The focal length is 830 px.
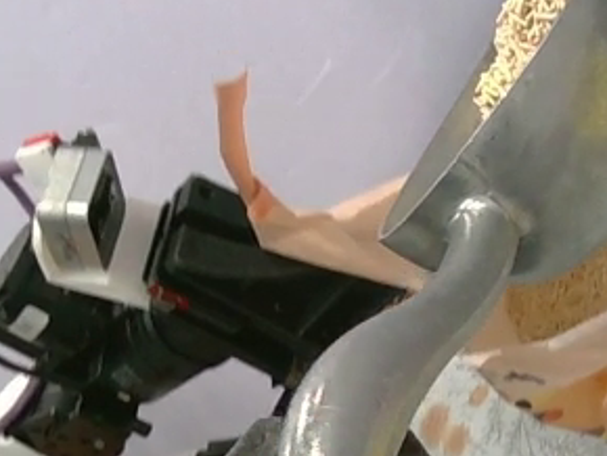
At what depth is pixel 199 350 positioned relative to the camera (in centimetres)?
41.5

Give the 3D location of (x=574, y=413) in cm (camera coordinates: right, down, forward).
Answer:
(13.3, 9.0, 38.9)

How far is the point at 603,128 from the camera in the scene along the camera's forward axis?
6.85 inches

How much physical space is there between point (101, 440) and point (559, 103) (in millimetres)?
393

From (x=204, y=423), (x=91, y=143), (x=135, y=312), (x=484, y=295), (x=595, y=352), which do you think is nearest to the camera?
(x=484, y=295)

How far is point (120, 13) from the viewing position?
0.82 metres

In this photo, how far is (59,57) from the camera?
0.81m

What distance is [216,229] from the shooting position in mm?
393

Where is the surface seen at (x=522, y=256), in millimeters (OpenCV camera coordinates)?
(48, 6, 178)

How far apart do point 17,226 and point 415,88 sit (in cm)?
43.2

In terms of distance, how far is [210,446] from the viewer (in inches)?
23.73

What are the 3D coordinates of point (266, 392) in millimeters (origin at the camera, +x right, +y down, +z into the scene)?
(-42, 189, 936)

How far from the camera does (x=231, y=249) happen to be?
383 mm

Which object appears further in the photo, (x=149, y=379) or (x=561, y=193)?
(x=149, y=379)

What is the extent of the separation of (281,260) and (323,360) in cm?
25.1

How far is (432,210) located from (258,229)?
7.00 inches

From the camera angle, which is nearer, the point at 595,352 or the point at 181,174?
the point at 595,352

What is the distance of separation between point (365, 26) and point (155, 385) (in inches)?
20.56

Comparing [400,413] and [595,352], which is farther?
[595,352]

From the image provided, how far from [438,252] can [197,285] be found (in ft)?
0.71

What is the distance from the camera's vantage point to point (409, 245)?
0.600 feet

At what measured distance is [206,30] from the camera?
2.748 ft

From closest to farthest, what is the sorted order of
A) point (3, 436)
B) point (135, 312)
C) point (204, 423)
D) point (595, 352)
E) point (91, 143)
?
point (595, 352) < point (91, 143) < point (135, 312) < point (3, 436) < point (204, 423)
